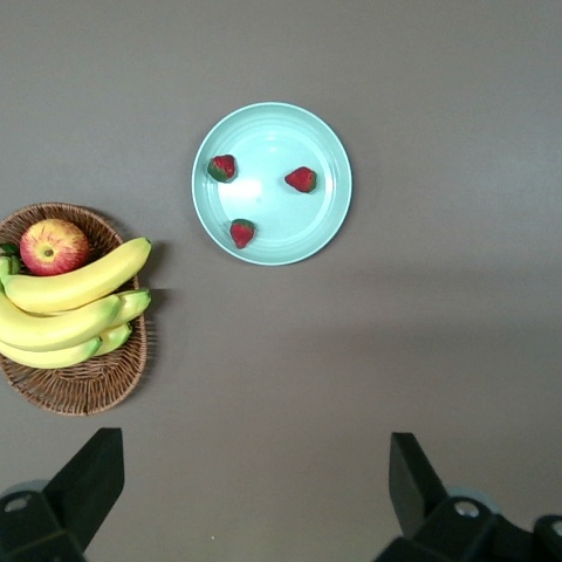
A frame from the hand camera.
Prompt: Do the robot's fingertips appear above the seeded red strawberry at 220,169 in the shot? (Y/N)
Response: N

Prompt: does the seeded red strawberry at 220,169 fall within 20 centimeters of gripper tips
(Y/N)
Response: N

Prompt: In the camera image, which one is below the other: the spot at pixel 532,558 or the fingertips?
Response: the spot at pixel 532,558

